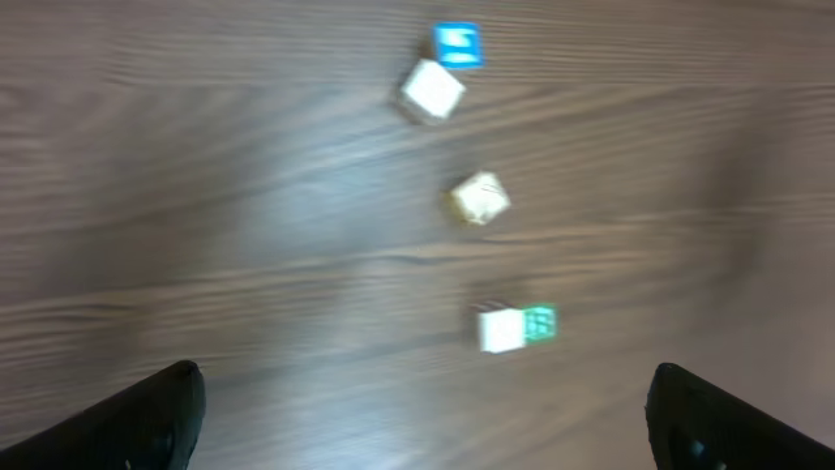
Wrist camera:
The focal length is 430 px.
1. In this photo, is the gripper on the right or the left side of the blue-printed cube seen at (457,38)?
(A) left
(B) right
A
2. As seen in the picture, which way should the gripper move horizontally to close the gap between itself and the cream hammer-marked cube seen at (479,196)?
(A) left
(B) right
B
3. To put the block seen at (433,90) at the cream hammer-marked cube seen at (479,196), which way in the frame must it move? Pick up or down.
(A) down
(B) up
A
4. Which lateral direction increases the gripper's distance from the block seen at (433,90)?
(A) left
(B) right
A
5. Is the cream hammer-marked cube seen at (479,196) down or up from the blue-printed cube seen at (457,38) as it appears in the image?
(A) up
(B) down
B
